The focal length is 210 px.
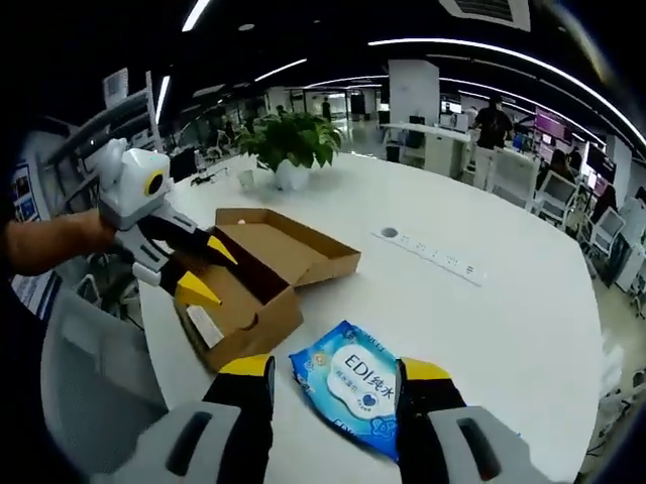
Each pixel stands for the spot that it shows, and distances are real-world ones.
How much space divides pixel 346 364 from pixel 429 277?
24.7 cm

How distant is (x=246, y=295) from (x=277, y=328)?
133mm

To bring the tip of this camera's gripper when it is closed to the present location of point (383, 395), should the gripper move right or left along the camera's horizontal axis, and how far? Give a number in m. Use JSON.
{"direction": "right", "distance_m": 0.048}

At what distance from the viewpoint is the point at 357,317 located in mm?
340

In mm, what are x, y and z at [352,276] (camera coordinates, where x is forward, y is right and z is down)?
(410, 38, 34)

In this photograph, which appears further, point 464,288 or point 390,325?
point 464,288

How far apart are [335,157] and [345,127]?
15.655ft

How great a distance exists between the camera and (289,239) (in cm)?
47.2

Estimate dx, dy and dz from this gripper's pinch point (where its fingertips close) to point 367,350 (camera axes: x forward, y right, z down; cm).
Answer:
(13.0, 3.4, 6.4)

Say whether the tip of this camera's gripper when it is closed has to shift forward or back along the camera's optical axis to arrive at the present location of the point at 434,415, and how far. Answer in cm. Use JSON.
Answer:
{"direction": "back", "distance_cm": 7.7}

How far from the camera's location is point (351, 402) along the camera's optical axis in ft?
0.674

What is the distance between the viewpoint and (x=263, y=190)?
805mm

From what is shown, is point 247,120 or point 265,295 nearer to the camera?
point 265,295

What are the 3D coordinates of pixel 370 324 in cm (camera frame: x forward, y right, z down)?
(32.7, 6.1, 10.4)

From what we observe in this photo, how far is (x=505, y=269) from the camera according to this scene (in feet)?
1.259

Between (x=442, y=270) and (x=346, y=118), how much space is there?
20.226ft

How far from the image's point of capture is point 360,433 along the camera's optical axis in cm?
17.7

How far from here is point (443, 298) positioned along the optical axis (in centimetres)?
34.9

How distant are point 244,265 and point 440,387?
38.7 centimetres

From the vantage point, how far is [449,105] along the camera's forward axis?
401.6 cm

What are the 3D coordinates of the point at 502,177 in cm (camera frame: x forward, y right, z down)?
(141.6, 157.5, -75.8)

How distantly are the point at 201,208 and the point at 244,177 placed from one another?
0.225 metres

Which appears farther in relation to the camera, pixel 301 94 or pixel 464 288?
pixel 301 94

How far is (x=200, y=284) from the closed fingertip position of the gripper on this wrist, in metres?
0.149

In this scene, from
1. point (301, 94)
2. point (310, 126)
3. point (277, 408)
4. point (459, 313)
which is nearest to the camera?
point (277, 408)

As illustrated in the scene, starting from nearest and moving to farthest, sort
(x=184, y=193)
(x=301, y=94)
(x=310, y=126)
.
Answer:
1. (x=310, y=126)
2. (x=184, y=193)
3. (x=301, y=94)

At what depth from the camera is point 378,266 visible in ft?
1.397
